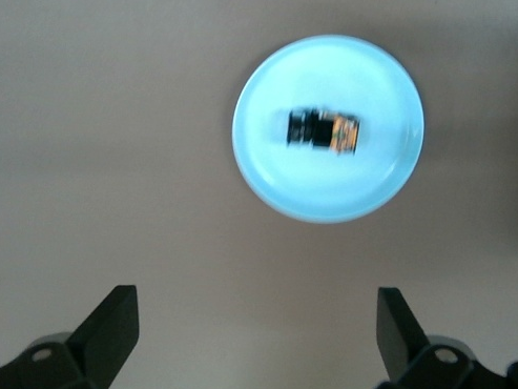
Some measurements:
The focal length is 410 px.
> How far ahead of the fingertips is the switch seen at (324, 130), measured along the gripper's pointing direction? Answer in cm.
22.4 centimeters
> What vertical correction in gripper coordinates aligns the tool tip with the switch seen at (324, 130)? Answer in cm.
up: 6.5 centimeters
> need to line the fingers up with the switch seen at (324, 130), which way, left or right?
right
